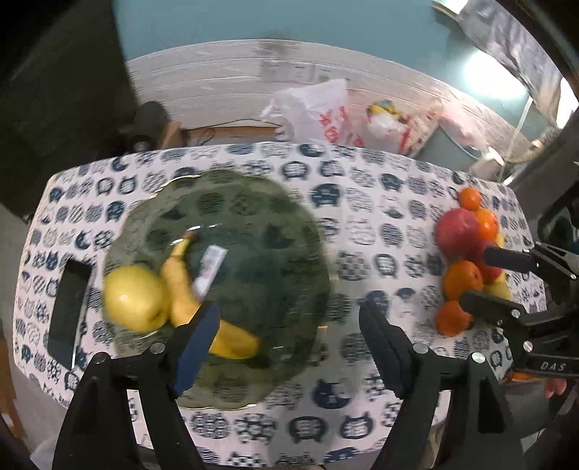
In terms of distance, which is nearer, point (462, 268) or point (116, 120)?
point (462, 268)

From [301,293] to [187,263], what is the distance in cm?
13.5

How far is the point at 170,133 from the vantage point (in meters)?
0.673

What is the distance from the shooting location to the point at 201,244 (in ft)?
0.821

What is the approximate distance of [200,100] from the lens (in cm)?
65.6

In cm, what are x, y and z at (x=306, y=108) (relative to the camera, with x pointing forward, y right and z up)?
(57.2, 5.4, 40.4)

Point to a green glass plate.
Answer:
(253, 224)

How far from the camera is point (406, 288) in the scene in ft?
0.788

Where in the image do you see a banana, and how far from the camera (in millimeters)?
(180, 282), 205 millimeters

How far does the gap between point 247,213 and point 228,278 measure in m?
0.083

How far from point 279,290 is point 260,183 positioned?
0.378 feet

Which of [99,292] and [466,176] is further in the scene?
[466,176]

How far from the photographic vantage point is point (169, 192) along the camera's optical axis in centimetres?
25.7

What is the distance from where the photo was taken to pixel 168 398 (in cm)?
4.8

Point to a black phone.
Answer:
(68,307)

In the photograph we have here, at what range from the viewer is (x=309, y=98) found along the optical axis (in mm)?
571

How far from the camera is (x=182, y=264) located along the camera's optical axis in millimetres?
221

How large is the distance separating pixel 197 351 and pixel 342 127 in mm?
761

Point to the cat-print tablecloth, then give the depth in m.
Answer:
[362,216], 0.259 m

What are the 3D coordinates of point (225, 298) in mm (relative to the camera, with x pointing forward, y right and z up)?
(227, -67, -58)

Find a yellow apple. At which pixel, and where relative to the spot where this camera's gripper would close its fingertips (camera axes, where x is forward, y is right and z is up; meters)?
[135, 296], offset (0.026, -0.133, -0.011)

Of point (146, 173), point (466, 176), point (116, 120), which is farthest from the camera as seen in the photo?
point (116, 120)
